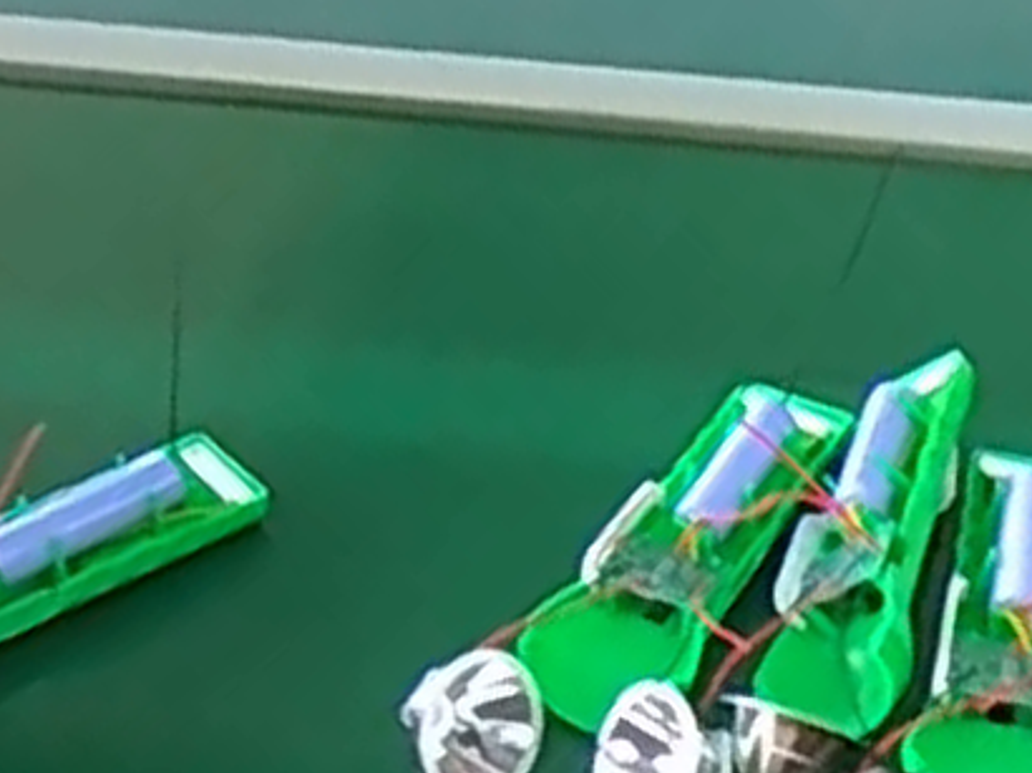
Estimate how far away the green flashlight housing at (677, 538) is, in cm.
60.7
